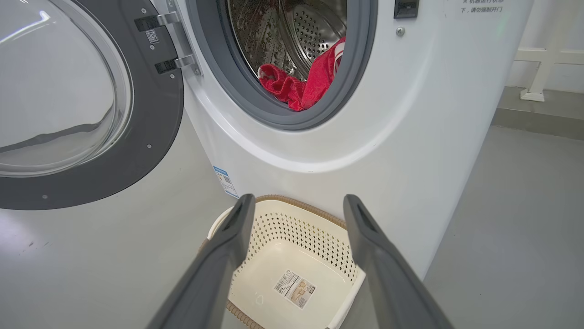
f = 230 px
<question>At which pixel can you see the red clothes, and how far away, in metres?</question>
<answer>(300,85), 0.449 m</answer>
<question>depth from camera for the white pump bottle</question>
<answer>I don't see the white pump bottle anywhere in the frame.</answer>
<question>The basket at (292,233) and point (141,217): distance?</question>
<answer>Just about 0.552 m.</answer>
